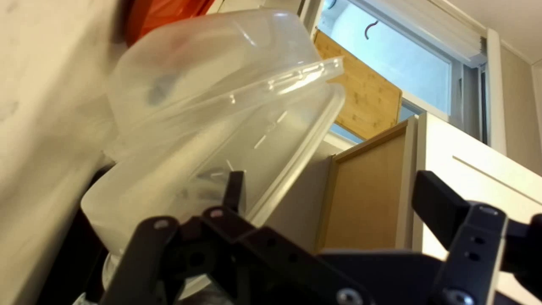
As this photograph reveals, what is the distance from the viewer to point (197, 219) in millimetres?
120

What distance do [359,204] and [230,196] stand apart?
63.7cm

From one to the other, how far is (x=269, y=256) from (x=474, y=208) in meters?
0.088

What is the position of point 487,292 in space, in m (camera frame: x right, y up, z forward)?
(0.049, -0.032, 0.071)

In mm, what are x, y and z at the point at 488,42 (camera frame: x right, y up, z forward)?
(944, 484, 1365)

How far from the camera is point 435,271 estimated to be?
88 mm

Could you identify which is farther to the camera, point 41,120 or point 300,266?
point 41,120

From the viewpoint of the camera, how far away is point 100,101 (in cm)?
23.3

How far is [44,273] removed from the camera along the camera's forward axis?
11.51 inches

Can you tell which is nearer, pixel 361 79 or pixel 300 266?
pixel 300 266

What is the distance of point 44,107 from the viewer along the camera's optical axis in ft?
0.513

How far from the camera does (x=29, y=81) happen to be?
134mm

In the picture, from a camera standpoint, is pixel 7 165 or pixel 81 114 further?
pixel 81 114

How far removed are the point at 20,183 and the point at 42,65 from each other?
0.227ft

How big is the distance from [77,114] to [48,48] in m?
0.072

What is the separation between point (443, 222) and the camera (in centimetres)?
13.3

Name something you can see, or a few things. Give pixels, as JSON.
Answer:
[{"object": "lunch box", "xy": [169, 184]}]

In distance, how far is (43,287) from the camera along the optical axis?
1.004 ft
